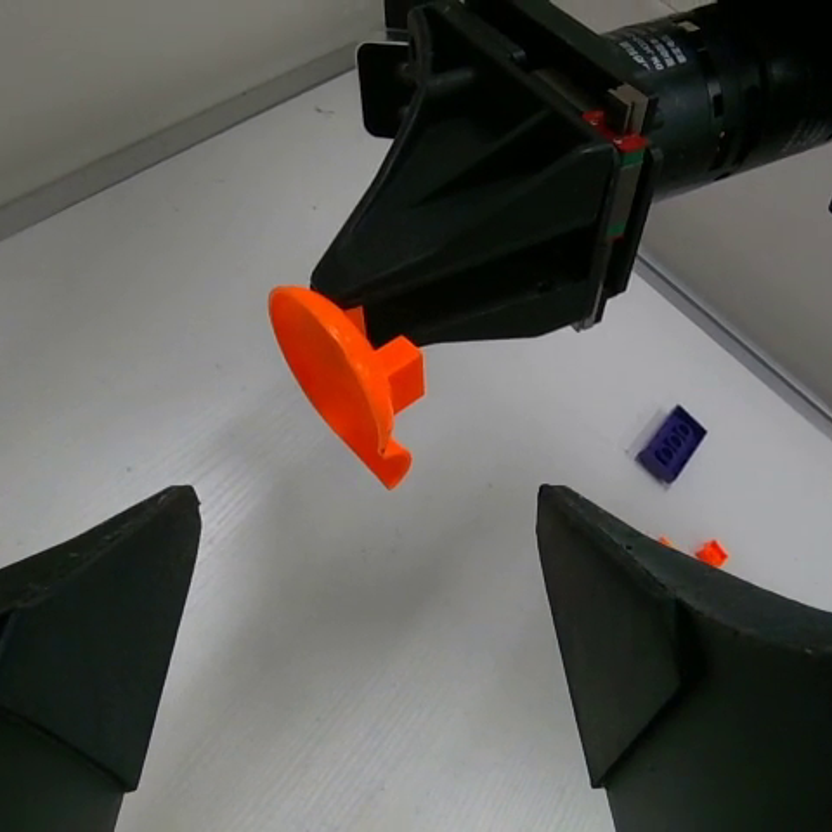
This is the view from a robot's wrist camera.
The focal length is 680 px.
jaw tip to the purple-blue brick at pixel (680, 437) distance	426 mm.
